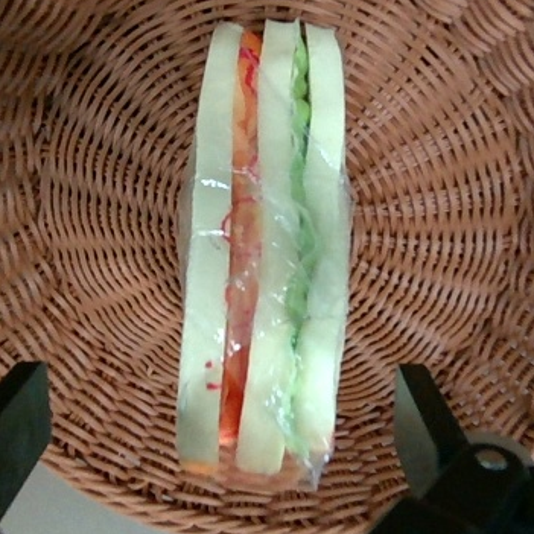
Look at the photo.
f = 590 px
What's the horizontal offset of the sandwich at pixel (262, 267) from the tool tip in this view, in centimeters? A rough figure will do.
Answer:
right: 1
What forward advance puts the fingertips level with the sandwich at pixel (262, 267), in centimeters? A rough figure will do.
Answer:
2
